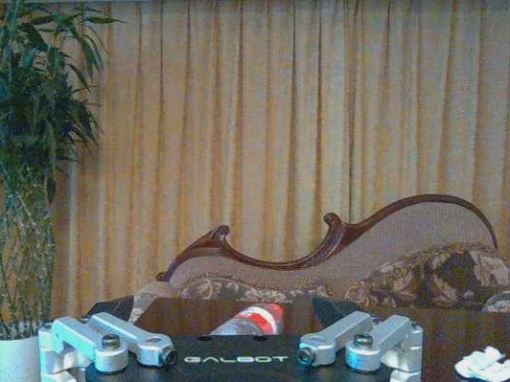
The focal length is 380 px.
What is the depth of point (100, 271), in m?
2.557
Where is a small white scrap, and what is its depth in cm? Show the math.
Location: (483, 366)
Endpoints: (482, 351), (482, 379)
Apparent size = 379 - 351 = 28 px
True size ~ 3.3 cm
Distance = focal length * true size / apparent size = 380 * 3.3 / 28 = 44.8 cm
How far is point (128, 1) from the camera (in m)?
2.518
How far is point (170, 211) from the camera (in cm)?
255.7
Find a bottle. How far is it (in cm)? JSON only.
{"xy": [262, 318], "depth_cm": 51.5}
